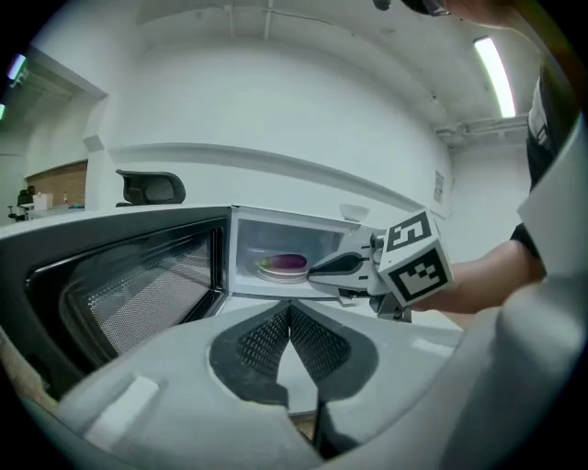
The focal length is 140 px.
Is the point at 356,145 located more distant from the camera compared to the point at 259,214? Yes
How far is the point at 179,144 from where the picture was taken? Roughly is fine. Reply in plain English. Looks like 99 cm.
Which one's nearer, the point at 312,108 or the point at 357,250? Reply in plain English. The point at 357,250 is closer.
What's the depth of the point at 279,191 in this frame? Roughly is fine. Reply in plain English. 139 cm.
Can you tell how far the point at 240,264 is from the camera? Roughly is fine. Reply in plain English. I'd say 46 cm.
